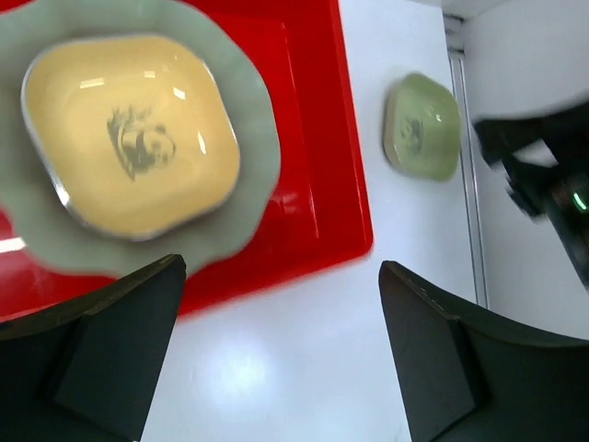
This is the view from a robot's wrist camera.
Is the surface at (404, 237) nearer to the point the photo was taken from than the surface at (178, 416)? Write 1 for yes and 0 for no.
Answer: 0
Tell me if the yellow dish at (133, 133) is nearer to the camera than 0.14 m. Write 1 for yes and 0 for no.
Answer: 0
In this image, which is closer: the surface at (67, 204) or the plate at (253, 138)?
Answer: surface at (67, 204)
